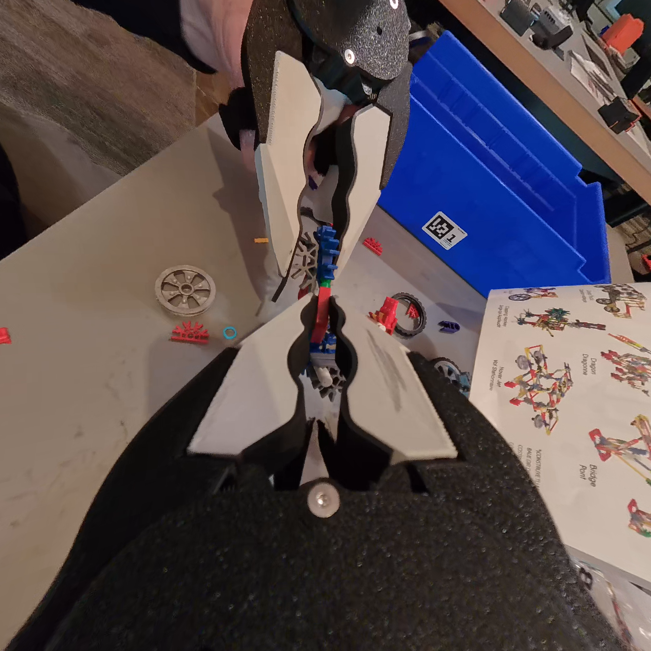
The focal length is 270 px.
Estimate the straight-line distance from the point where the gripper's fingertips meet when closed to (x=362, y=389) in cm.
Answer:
8.0

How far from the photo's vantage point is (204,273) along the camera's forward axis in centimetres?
20.2

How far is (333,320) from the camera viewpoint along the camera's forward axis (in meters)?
0.129

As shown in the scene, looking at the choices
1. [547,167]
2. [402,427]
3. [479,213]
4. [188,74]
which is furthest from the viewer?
[188,74]

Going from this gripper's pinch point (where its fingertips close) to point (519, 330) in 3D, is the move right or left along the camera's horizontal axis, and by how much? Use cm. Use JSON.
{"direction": "right", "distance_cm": 12.6}

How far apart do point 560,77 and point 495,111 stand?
1.180 ft

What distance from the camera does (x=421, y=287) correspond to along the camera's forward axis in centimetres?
30.4

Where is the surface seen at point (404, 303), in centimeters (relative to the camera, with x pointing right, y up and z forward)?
(8.2, 2.2, 28.4)

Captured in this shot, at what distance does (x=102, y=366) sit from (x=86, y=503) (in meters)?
0.071

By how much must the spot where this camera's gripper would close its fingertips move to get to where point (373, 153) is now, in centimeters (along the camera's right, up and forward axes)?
(2.7, 8.4, 0.5)

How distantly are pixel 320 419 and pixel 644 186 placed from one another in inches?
33.54

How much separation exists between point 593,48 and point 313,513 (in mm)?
1831

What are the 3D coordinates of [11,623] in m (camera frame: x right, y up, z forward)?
(-0.135, -0.128, 0.117)

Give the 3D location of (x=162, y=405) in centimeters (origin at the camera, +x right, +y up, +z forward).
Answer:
(-10.0, -4.9, 16.8)

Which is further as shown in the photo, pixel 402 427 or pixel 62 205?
pixel 62 205

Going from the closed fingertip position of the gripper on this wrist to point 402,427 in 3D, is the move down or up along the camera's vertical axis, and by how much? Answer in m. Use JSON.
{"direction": "down", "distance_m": 0.041}

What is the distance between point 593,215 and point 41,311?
1.747 ft

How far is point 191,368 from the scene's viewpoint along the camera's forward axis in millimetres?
182

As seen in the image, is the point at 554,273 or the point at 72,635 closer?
the point at 72,635

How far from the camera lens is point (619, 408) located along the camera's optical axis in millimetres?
138

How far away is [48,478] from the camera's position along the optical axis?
5.40 inches

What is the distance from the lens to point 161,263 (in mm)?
198

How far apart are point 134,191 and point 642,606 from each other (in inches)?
22.81

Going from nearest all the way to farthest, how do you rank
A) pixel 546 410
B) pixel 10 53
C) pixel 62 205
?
pixel 546 410 < pixel 62 205 < pixel 10 53

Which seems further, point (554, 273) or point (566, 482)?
point (554, 273)

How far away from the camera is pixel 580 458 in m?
0.130

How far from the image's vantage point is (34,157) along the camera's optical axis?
0.324m
